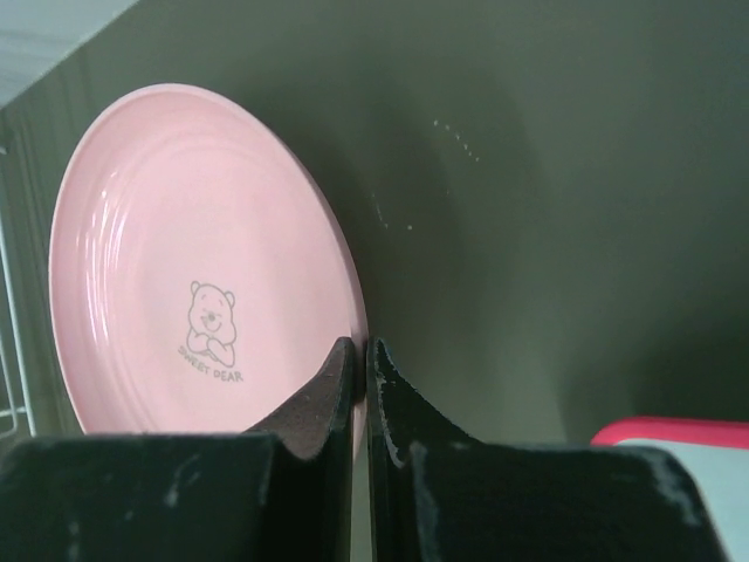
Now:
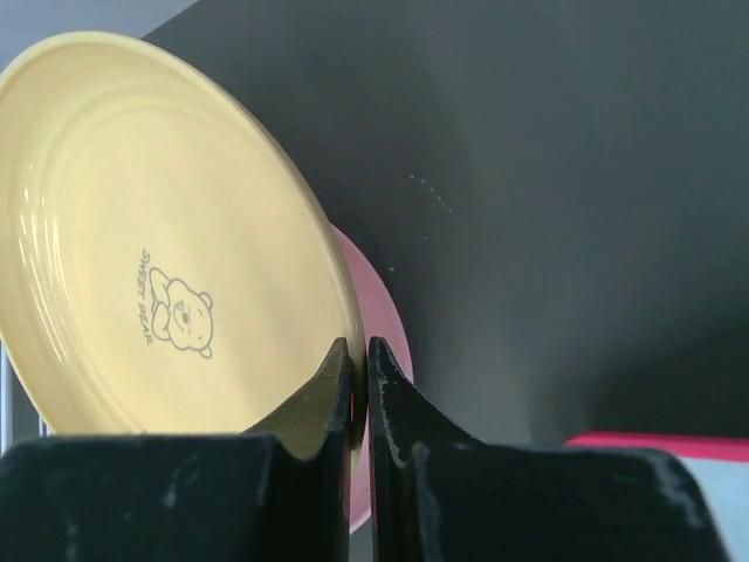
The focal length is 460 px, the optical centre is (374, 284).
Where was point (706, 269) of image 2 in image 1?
out of view
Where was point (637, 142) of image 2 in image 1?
[712, 68]
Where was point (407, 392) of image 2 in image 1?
on the gripper
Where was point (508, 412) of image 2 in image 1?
[536, 395]
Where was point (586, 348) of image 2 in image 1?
[635, 322]
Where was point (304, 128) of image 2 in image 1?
[320, 70]
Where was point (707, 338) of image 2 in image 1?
out of view
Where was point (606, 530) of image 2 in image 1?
on the gripper
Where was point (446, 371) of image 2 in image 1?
[466, 344]
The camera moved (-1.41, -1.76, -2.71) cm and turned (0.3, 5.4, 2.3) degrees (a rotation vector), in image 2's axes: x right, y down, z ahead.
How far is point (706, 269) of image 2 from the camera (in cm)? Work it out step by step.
Same point in image 1: out of view, so can't triangulate
Estimated depth ≈ 19.2 cm
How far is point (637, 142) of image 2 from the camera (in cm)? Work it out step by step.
Same point in image 1: (712, 68)
Lens distortion: small
Corrected for the turn = (712, 68) rotated by (-0.3, -5.4, -2.3) degrees = (641, 72)
Disparity in y = 72 − 142 = -70 px
Pixels from centre = 72 − 284 = -212 px
Depth = (focal length × move down − pixels from centre × move ahead) / disparity = (460 × (-1.76) − (-212) × (-2.71)) / (-70) = (-809.6 − 574.52) / (-70) = -1384.12 / (-70) = 19.8 cm
